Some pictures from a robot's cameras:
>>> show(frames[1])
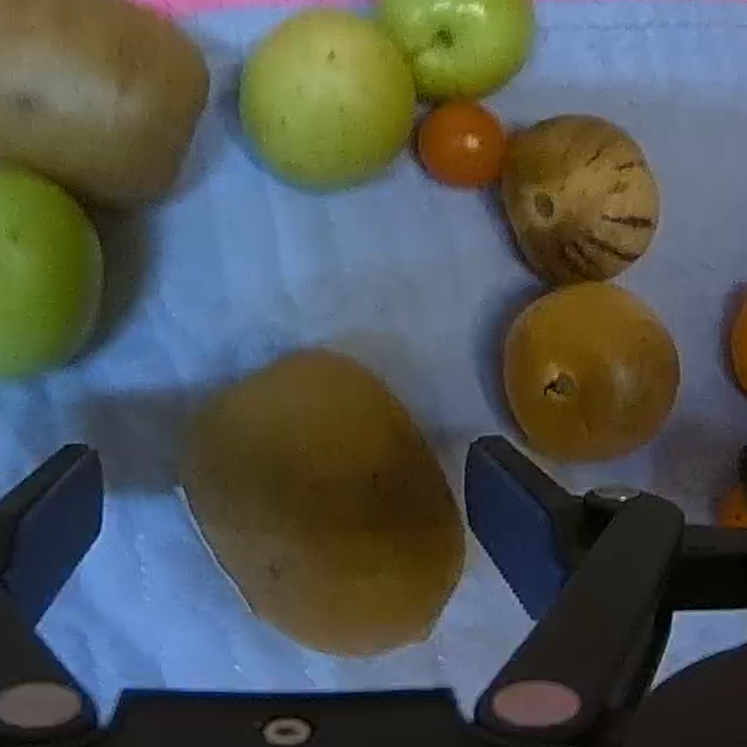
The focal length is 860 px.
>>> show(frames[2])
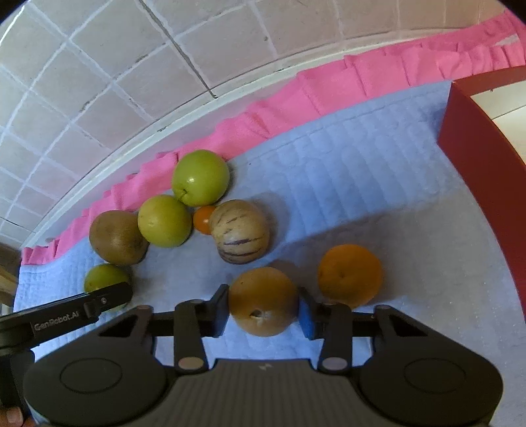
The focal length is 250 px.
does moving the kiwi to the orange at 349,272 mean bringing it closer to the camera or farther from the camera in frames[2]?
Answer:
closer
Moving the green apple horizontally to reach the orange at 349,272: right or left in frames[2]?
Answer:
right
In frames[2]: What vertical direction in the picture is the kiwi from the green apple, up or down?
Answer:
down
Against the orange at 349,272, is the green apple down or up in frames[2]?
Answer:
up
